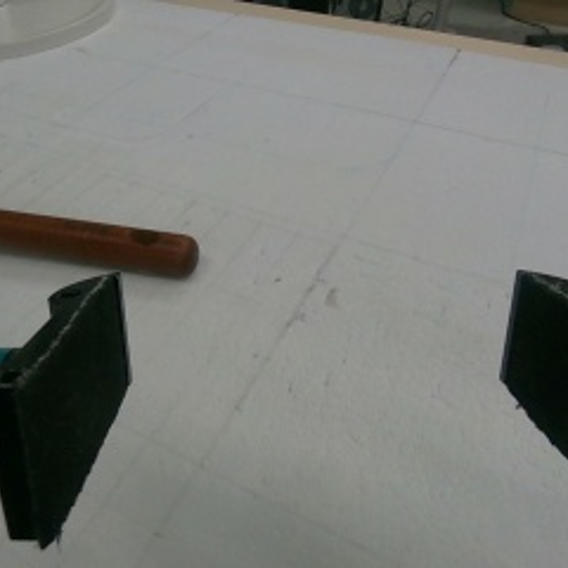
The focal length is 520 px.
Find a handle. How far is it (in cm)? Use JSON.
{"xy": [62, 237], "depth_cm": 22.6}
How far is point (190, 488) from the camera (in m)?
0.161
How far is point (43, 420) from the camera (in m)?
0.068
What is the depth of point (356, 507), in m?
0.156
